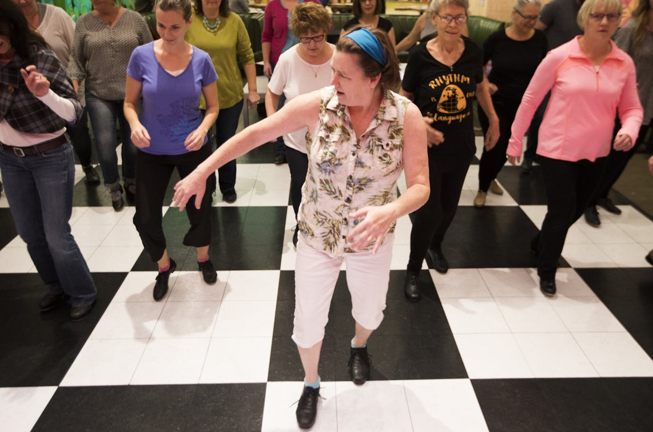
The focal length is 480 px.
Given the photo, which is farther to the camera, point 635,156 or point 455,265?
point 635,156

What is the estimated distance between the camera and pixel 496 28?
20.1 ft

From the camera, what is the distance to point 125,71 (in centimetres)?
331

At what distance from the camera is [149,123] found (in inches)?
91.6

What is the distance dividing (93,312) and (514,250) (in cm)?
254

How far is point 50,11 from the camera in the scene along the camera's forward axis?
3.26 m

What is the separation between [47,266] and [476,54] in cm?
242

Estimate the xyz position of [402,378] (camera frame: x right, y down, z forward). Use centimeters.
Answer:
(33, 72, 213)

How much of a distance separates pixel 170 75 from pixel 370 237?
4.93ft

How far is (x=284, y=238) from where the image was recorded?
3248 mm

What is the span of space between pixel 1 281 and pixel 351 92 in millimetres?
2505

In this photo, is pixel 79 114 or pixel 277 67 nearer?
pixel 79 114

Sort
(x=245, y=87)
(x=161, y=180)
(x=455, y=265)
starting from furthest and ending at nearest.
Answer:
(x=245, y=87)
(x=455, y=265)
(x=161, y=180)

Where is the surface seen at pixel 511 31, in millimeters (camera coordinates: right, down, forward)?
(1287, -1280, 3379)

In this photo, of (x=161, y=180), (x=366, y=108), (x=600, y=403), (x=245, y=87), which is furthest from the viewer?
(x=245, y=87)

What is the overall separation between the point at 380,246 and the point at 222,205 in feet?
7.30

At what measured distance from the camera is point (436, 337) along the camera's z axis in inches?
93.6

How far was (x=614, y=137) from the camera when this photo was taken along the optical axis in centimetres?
302

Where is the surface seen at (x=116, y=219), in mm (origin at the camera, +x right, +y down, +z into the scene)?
(-1508, 27, 3444)

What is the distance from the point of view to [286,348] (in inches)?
89.9

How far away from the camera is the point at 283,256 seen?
3025mm

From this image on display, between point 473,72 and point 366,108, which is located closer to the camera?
point 366,108

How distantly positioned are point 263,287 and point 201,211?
21.6 inches
